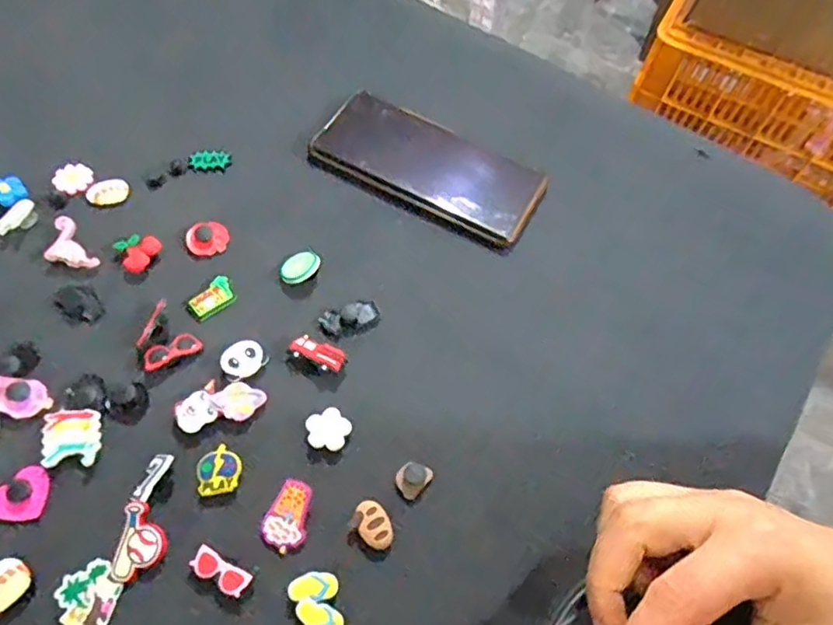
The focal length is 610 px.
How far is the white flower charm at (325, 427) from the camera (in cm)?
33.5
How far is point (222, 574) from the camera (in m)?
0.291
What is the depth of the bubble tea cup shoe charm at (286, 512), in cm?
30.9
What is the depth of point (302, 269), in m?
0.382
